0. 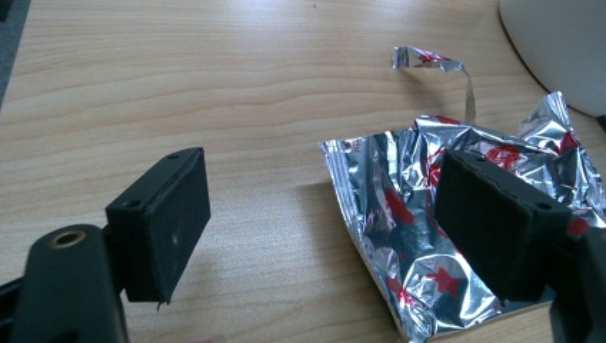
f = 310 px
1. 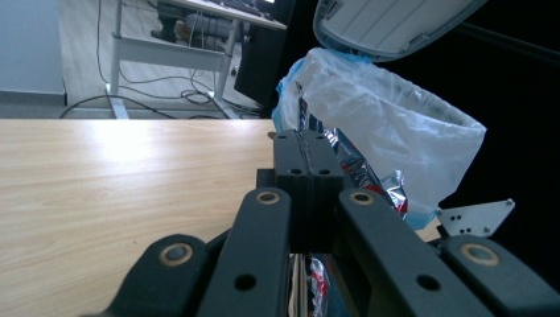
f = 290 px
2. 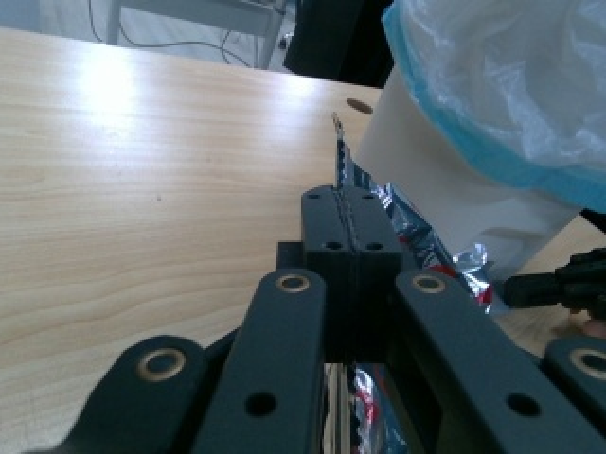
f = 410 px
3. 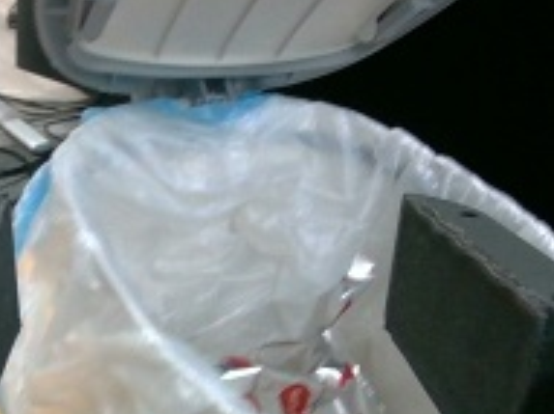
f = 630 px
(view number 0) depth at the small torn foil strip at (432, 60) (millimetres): 225
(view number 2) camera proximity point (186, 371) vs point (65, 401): point (186, 371)
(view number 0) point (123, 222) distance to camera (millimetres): 68
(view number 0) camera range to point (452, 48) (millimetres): 253
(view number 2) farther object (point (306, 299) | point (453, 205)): point (453, 205)
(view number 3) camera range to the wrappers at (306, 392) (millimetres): 310
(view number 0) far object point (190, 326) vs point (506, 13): point (506, 13)
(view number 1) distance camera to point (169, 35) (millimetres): 3310
